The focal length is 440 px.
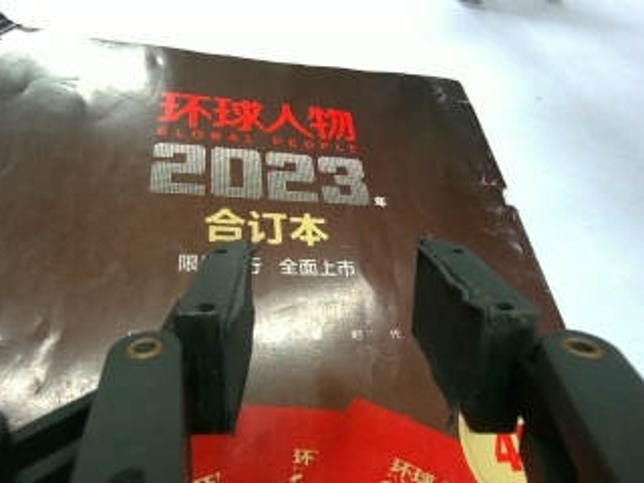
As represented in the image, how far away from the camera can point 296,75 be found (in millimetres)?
190

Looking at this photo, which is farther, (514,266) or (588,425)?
(514,266)

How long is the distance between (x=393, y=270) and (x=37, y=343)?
0.11m

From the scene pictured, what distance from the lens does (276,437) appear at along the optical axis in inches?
4.33

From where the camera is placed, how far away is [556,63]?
273 millimetres

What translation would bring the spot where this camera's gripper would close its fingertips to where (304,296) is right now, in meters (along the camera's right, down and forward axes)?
(-0.009, 0.009, 0.020)

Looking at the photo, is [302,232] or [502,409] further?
[302,232]

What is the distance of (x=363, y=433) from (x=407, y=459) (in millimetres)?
13

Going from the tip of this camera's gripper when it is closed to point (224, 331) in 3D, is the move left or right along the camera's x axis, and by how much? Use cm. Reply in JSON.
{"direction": "left", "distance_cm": 2.0}

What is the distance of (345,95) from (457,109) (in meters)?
0.06

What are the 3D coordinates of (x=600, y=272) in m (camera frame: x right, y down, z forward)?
(0.108, 0.012, 0.174)

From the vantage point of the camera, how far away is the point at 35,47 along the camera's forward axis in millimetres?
159

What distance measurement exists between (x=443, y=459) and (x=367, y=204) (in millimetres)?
85

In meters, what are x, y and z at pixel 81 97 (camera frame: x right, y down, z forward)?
(-0.087, -0.052, 0.152)

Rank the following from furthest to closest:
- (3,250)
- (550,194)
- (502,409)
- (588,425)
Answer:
1. (550,194)
2. (3,250)
3. (502,409)
4. (588,425)

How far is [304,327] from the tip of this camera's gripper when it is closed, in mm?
25

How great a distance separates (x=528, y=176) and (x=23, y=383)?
0.652 ft

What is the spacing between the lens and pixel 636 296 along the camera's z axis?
6.78 inches

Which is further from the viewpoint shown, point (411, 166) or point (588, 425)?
point (411, 166)

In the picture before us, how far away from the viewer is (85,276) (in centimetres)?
11.9

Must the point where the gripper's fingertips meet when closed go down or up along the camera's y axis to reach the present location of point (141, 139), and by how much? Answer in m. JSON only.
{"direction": "up", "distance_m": 0.043}

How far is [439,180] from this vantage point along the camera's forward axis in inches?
7.03

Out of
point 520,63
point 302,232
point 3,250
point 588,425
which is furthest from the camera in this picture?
point 520,63

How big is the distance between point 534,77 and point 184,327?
26.1cm

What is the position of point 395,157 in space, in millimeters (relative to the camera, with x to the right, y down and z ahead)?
(29, -34, 178)

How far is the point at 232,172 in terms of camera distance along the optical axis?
5.98 inches

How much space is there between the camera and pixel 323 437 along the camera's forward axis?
0.11 m
